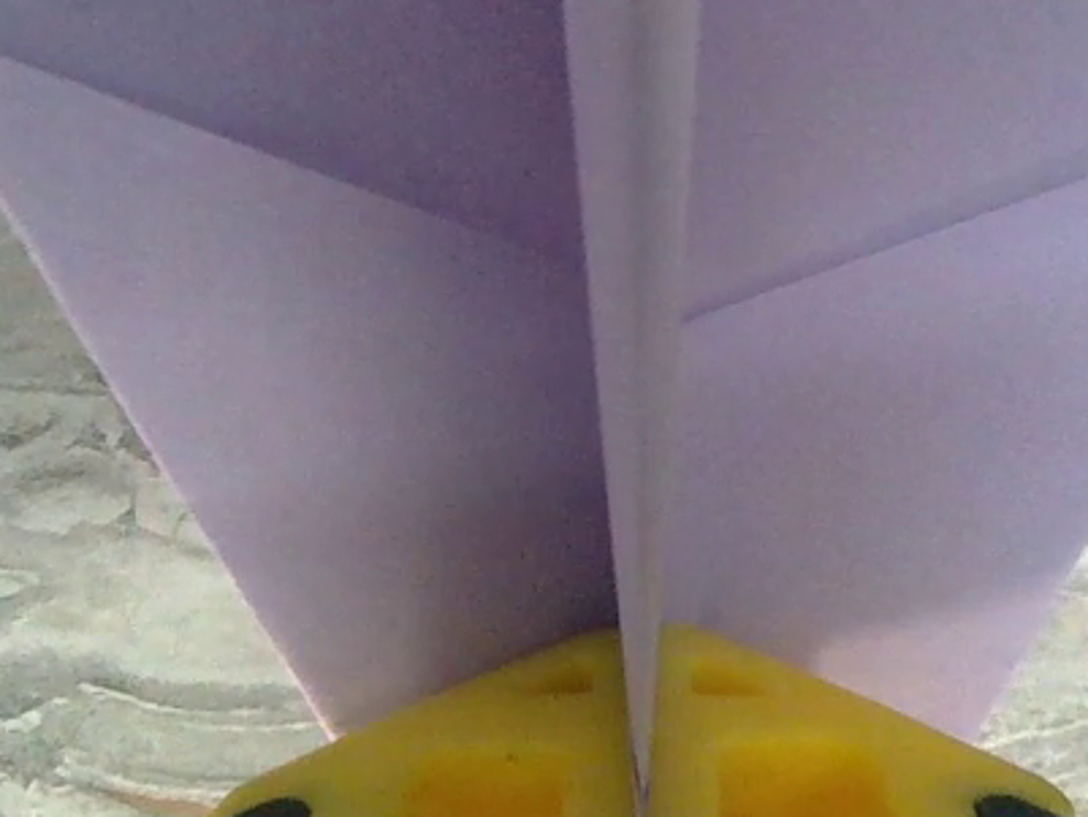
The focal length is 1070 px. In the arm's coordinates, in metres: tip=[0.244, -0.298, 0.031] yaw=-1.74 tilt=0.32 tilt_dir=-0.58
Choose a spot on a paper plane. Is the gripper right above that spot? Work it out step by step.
Paper plane: pixel (419, 180)
Where the gripper would land: (614, 604)
Gap right in the picture ≈ -0.017 m
Gap up in the picture ≈ 0.045 m
Picture right, in the arm's axes = (cos(yaw), sin(yaw)) = (cos(-1.74), sin(-1.74)) = (-0.168, -0.986)
Picture up, in the arm's axes = (-sin(yaw), cos(yaw)) = (0.986, -0.168)
Move = gap right · picture right + gap up · picture up = -0.017 · (-0.168, -0.986) + 0.045 · (0.986, -0.168) = (0.047, 0.009) m
New position = tip + move = (0.244, -0.298) + (0.047, 0.009) = (0.291, -0.289) m
Length of the move = √(0.047² + 0.009²) = 0.048 m
Lined up (within 0.02 m)? 0.048 ≥ 0.02, so no
